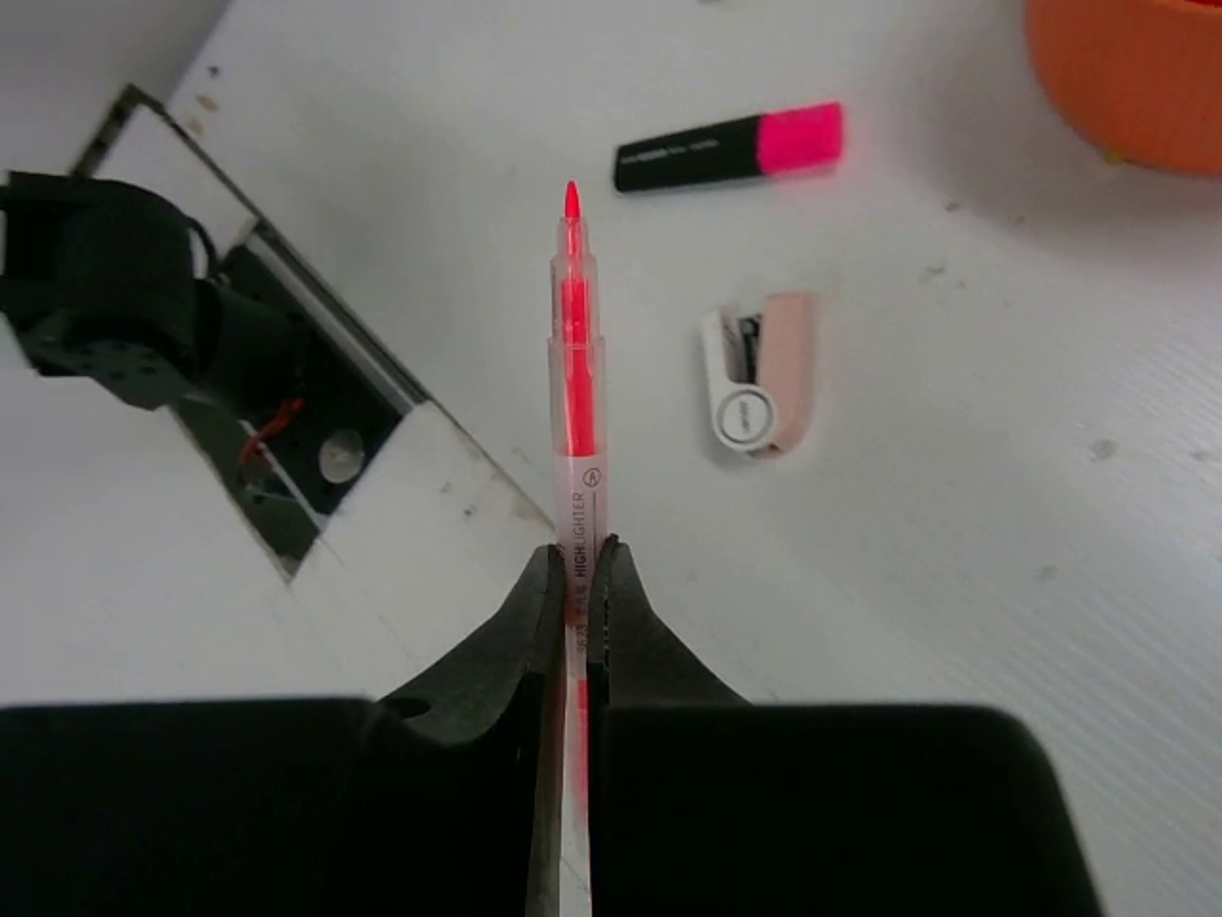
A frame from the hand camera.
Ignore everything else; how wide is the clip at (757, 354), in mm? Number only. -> 41
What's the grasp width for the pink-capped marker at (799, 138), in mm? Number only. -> 25
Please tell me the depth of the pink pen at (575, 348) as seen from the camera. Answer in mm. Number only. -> 125
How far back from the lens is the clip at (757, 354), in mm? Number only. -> 297
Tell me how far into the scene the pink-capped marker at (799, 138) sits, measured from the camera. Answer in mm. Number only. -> 310
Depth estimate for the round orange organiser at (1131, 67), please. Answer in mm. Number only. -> 210
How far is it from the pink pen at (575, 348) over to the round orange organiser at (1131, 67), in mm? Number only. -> 197
